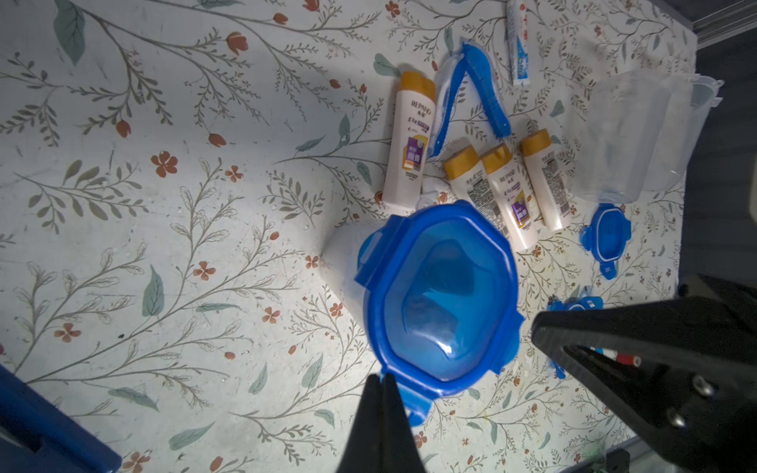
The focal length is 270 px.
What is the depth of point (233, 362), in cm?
21.9
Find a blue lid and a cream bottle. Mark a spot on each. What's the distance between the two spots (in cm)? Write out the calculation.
Blue lid: pixel (427, 339), depth ~ 11.7 cm
Cream bottle: pixel (414, 105), depth ~ 24.5 cm
Difference in the image plane ~ 15.6 cm
Depth difference = 24.5 - 11.7 = 12.8 cm
Straight-line distance = sqrt(difference in the image plane**2 + depth difference**2) = sqrt(15.6**2 + 12.8**2) = 20.2 cm
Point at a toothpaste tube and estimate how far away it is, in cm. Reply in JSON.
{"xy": [516, 63], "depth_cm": 31.3}
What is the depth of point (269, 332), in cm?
22.9
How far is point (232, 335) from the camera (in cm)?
21.7
